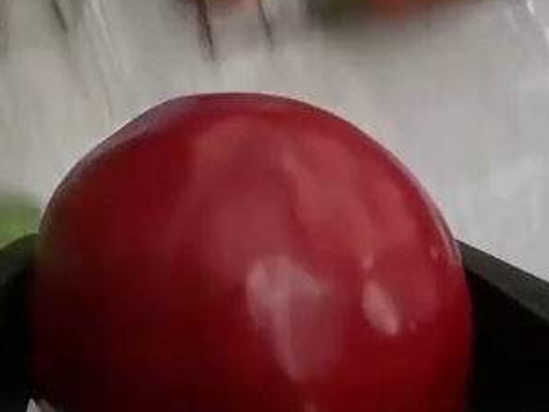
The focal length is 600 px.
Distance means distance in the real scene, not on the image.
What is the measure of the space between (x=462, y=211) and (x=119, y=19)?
0.576 ft

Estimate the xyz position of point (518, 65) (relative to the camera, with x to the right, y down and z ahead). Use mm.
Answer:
(123, -73, 324)

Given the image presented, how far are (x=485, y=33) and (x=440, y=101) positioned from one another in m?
0.053

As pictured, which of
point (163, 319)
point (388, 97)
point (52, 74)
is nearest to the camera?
point (163, 319)

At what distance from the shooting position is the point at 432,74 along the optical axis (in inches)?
11.89

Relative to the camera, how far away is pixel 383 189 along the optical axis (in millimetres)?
82

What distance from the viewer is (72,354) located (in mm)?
74

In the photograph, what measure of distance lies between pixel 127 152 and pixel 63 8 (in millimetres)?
190

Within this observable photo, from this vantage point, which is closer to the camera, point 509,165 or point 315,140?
point 315,140

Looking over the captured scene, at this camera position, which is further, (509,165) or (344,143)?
(509,165)

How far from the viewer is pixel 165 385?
0.228 feet

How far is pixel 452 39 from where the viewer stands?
31.3 centimetres

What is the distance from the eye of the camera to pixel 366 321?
7.3 cm

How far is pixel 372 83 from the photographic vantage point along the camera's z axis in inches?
11.31

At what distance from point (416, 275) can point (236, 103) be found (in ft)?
0.107

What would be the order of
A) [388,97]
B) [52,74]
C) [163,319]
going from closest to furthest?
[163,319], [52,74], [388,97]

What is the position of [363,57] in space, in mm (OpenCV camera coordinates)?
(41, -71, 289)

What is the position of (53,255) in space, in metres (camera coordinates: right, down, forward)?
(-0.030, 0.007, 0.078)

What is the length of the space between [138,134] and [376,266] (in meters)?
0.036

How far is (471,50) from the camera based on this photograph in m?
0.315

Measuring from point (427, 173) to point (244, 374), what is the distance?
231 millimetres

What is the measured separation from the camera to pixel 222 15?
0.871 feet

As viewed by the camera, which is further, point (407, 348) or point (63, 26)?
point (63, 26)
